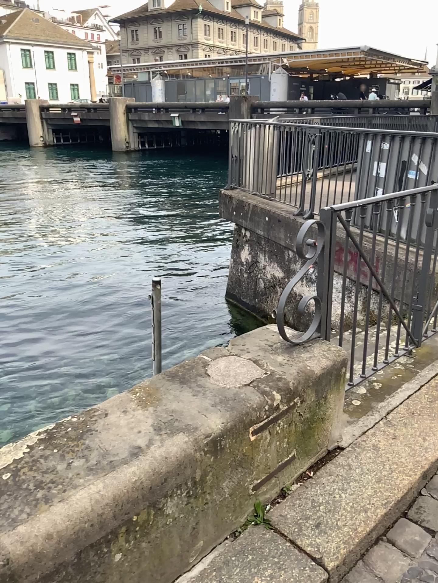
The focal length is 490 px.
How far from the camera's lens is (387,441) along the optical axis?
2.19 metres

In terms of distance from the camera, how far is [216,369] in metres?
1.90

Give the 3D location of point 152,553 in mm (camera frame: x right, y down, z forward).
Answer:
(-197, 811, 1469)

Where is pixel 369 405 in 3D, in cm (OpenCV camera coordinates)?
(77, 61, 247)

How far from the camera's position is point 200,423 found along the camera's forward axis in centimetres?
159

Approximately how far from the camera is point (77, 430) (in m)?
1.53

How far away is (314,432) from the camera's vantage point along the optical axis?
206cm

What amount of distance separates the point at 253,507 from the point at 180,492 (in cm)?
42

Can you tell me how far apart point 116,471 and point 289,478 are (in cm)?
86

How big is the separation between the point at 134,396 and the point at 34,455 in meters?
0.39

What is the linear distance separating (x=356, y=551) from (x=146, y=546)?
2.56 ft

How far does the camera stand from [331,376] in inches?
80.0

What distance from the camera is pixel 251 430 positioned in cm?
170

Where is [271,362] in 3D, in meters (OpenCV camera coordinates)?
(0.22, 0.31, 1.97)

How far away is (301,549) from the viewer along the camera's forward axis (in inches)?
65.7

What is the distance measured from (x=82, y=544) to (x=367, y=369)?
1.97 metres

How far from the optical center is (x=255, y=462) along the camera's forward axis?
1769 mm
